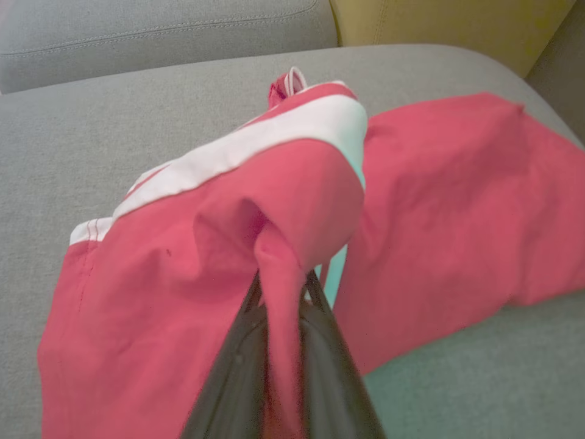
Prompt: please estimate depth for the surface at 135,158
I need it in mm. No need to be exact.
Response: 234

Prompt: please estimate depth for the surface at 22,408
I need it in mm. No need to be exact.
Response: 141

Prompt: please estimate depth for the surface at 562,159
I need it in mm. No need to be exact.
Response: 204

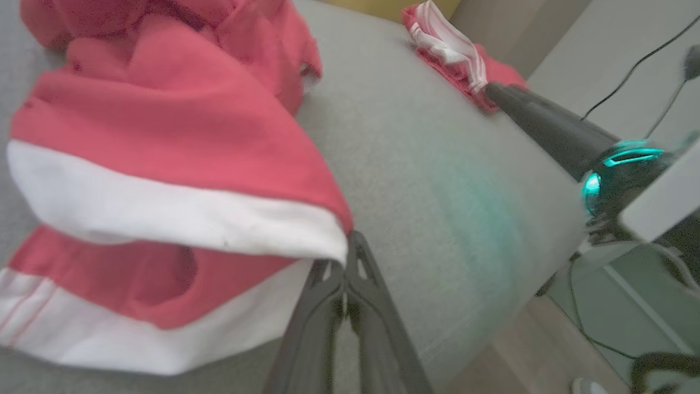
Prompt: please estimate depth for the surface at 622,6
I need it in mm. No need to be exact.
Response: 789

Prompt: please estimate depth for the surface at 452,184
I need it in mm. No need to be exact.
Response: 281

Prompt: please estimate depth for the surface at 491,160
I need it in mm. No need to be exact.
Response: 356

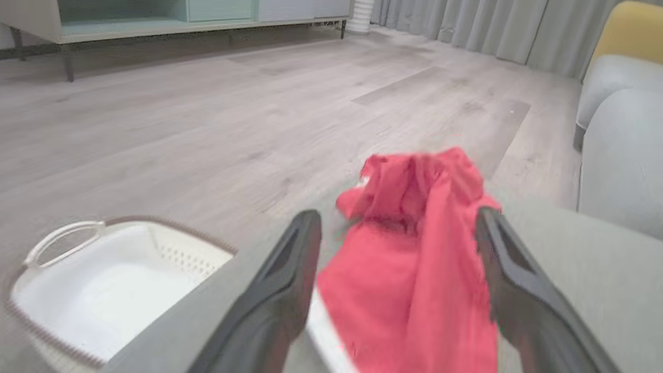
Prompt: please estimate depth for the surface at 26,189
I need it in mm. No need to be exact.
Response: 1043

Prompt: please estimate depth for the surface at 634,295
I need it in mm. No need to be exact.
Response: 301

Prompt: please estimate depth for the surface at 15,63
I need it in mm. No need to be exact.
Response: 1779

